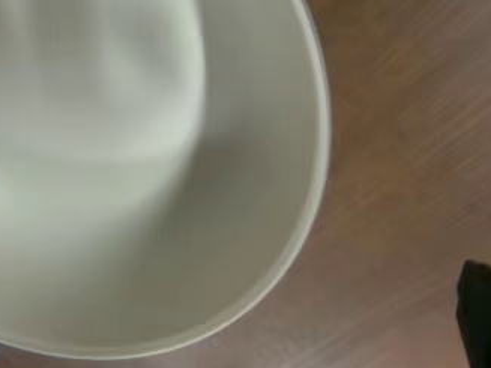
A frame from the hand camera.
Where does the white bowl seen at <27, 59> sit, left or right, with respect to the gripper?
=> left
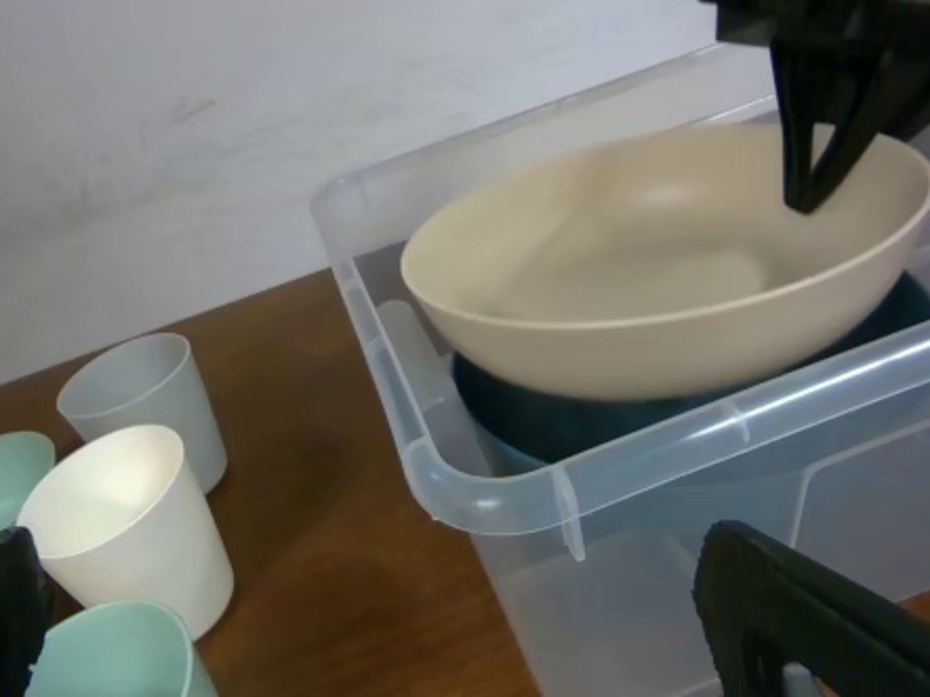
Where does the container seen at <874, 455> sit, left or right, with respect to the gripper?
=> right
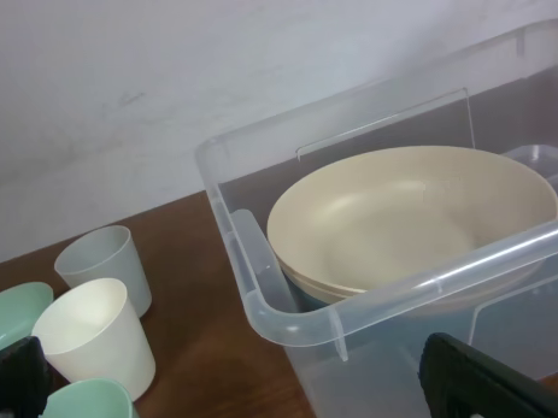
Where does the beige bowl seen at <399, 209> sit, left or right, with respect to the gripper?
=> right
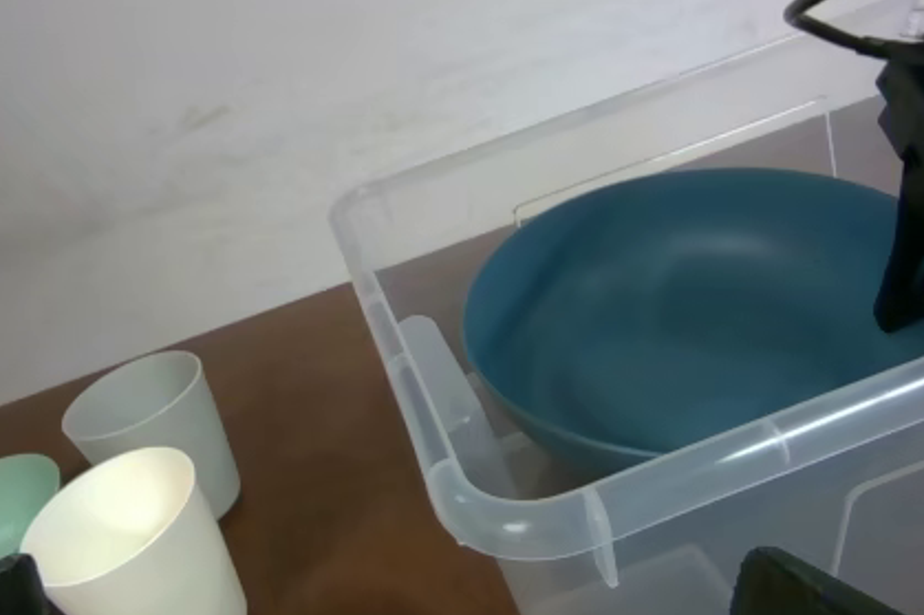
Where does the container seen at <918, 479> sit, left or right, with respect to the gripper?
=> right
